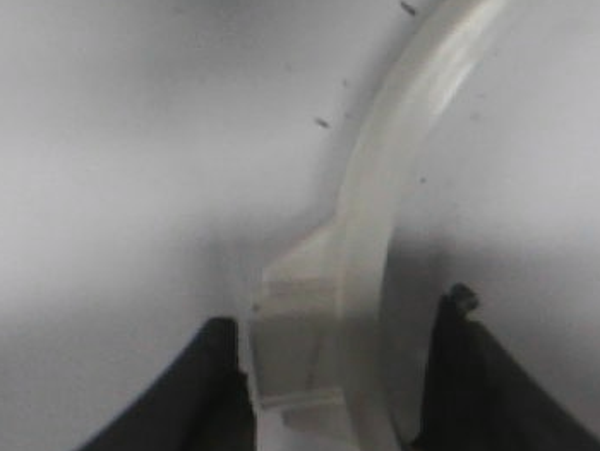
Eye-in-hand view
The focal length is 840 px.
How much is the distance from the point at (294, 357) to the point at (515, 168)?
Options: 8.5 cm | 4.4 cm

4.4 cm

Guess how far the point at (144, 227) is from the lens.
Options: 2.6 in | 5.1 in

5.1 in

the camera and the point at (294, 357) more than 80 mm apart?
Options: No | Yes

Yes

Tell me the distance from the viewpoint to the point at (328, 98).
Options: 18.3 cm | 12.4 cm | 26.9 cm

12.4 cm

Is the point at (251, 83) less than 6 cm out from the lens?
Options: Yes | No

No

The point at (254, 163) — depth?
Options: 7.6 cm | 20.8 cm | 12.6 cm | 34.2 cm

12.6 cm

